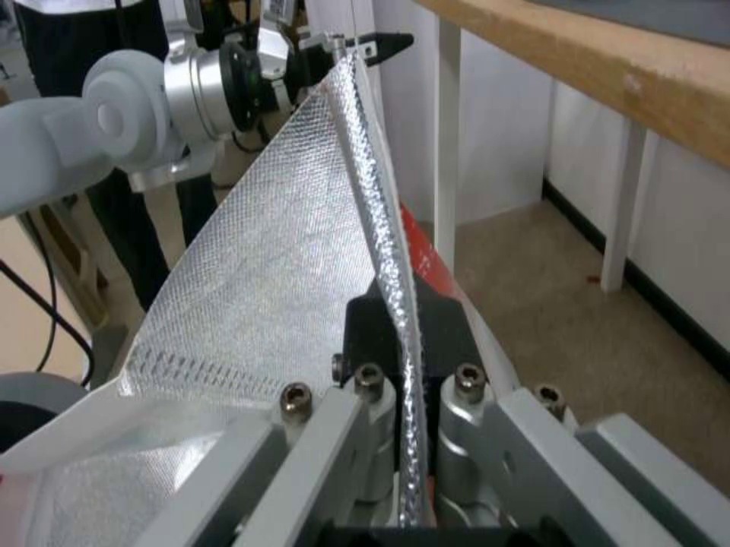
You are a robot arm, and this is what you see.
the point at (690, 254) depth: 90.3 cm
the point at (89, 120) depth: 35.1 cm
distance camera to the point at (104, 359): 121.3 cm
measured depth of the point at (543, 26): 26.8 cm
Euclidean the point at (104, 359)–the point at (89, 120): 110.1 cm
the point at (175, 173) to the point at (543, 26) straight line: 35.8 cm
Euclidean the point at (690, 254)–the point at (503, 216): 63.6 cm
